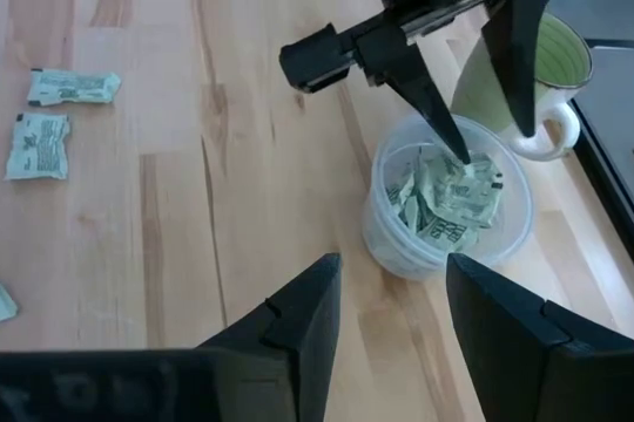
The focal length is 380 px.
Query: For a student exercise: find the displacement, in the gripper frame, from the fingertips to the cup located at column 562, row 52.
Options: right 15 cm, down 7 cm, forward 24 cm | left 15 cm, up 7 cm, forward 24 cm | right 15 cm, up 7 cm, forward 24 cm | left 15 cm, down 7 cm, forward 24 cm
Result: right 15 cm, up 7 cm, forward 24 cm
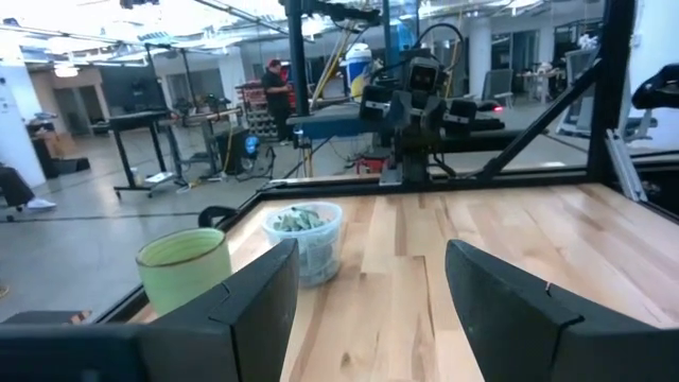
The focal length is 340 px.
Query: For a student exercise: find the displacement, in the gripper frame, from the fingertips to the green mug located at column 185, row 260.
Options: right 15 cm, down 11 cm, forward 18 cm | right 15 cm, up 11 cm, forward 18 cm | left 15 cm, down 11 cm, forward 18 cm | left 15 cm, up 11 cm, forward 18 cm
Result: left 15 cm, down 11 cm, forward 18 cm
